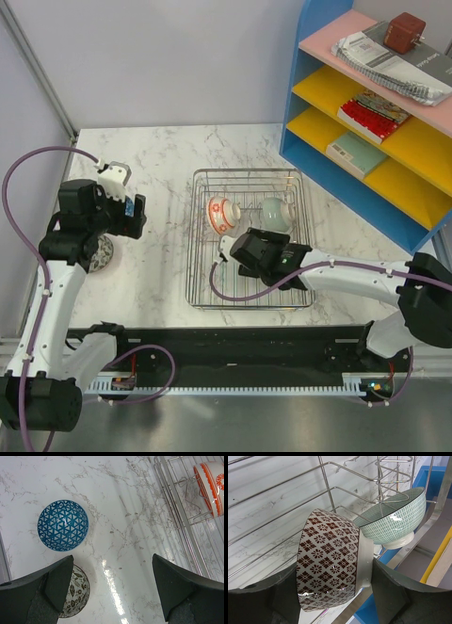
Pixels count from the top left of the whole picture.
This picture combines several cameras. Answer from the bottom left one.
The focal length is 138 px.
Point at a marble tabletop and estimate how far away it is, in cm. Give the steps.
Location: (122, 526)
Endpoints: (3, 540), (178, 540)
Apparent size = 178 - 3 = 175 px
Actual size ≈ 46.6 cm
Distance from the camera = focal length * actual size / apparent size = 138 * 46.6 / 175 = 36.7 cm
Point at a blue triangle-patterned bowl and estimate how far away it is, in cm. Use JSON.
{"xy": [63, 524], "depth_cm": 35.2}
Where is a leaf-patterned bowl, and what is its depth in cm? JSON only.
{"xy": [77, 595], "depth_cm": 33.2}
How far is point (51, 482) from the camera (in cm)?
37.8
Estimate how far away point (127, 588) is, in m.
0.340
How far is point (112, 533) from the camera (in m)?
0.355
